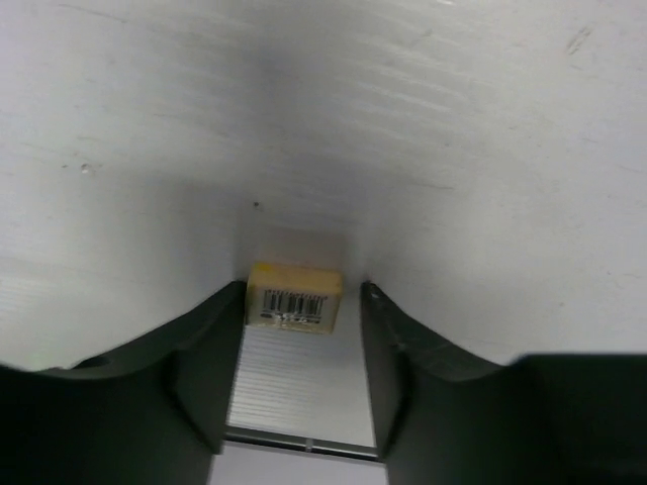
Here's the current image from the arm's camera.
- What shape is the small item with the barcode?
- A rectangular block
- Could you estimate how far the surface at (36, 435) is from the camera? Use a full sentence.
- The photo places the surface at (36, 435) at a depth of 1.8 in.
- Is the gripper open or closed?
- The gripper is open, with its fingers apart.
- Can you tell me which is farther away, the surface at (368, 435) or the surface at (568, 290)? Use a full sentence.
- Of the surface at (368, 435) and the surface at (568, 290), the camera is farther from the surface at (368, 435).
- Of the two, the surface at (329, 421) and the surface at (179, 267), which one is farther back? Use a full sentence.
- Of the two, the surface at (329, 421) and the surface at (179, 267), the farther is the surface at (329, 421).
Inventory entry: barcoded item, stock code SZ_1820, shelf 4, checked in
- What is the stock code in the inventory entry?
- SZ_1820
- Could you figure out which of the beige eraser at pixel (295, 296) and the surface at (401, 113) is farther away? Use a full sentence.
- Given the beige eraser at pixel (295, 296) and the surface at (401, 113), the farther one from the lens is the beige eraser at pixel (295, 296).
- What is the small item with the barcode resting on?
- It is on a pale, scuffed surface.
